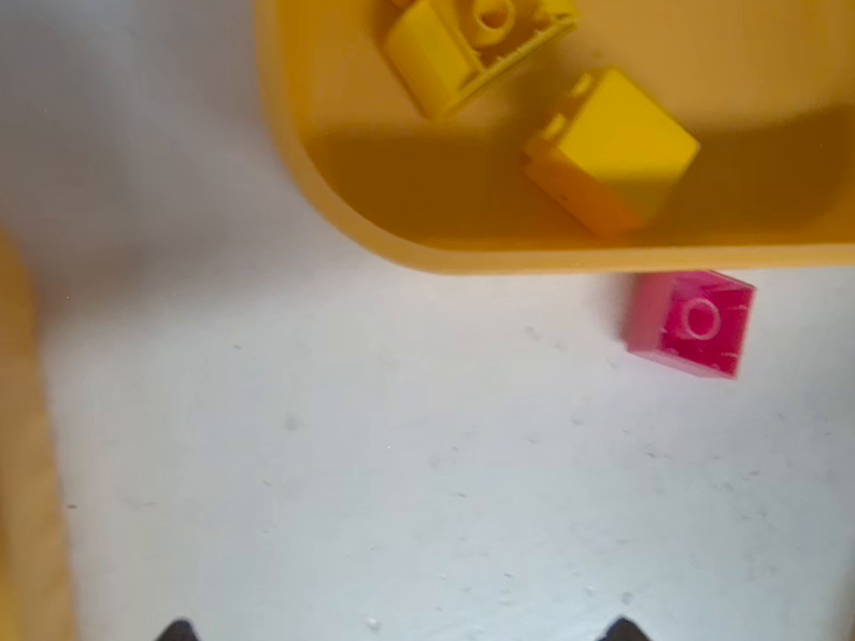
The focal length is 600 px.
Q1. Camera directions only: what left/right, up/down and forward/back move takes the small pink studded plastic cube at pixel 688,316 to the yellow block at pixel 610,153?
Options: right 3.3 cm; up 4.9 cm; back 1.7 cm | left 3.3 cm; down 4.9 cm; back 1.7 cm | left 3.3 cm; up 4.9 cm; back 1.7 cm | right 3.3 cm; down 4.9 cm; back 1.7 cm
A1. left 3.3 cm; up 4.9 cm; back 1.7 cm

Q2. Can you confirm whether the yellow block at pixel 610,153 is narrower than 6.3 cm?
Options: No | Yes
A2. Yes

